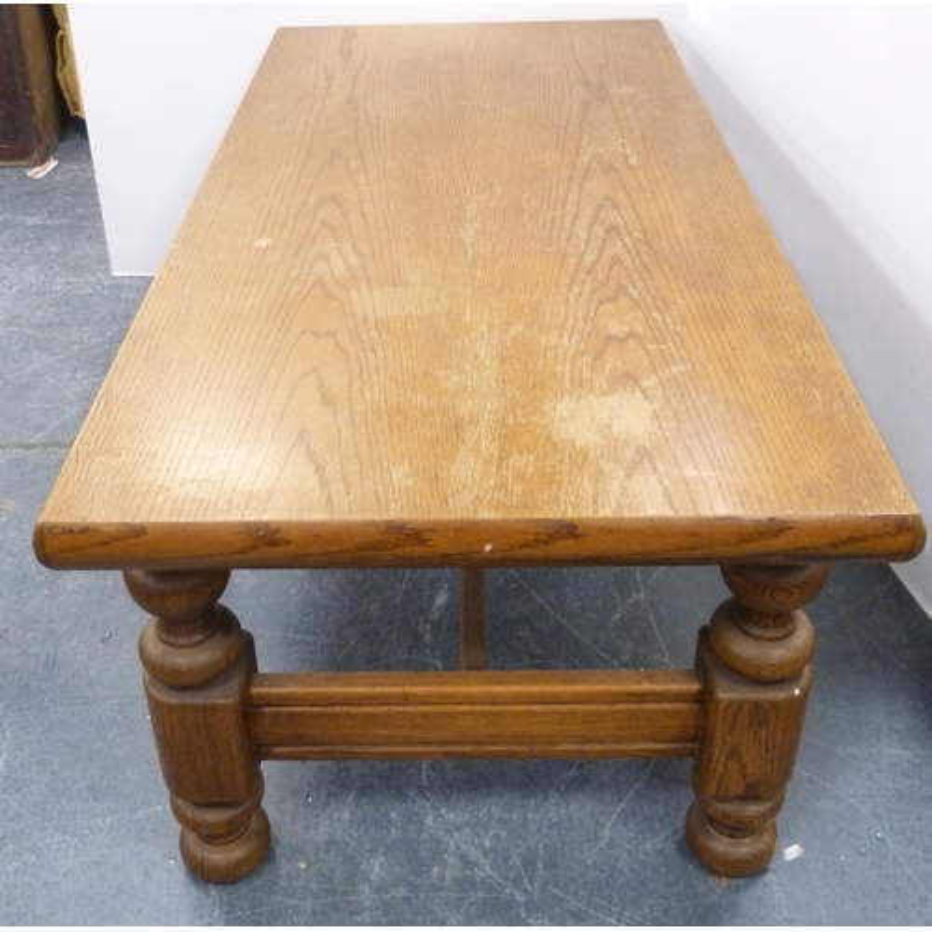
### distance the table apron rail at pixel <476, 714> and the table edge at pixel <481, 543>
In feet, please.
0.8 ft

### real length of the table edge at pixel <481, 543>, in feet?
2.0 ft

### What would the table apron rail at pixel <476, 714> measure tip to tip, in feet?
1.2 ft

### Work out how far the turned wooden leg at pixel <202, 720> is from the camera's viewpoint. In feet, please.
4.5 ft

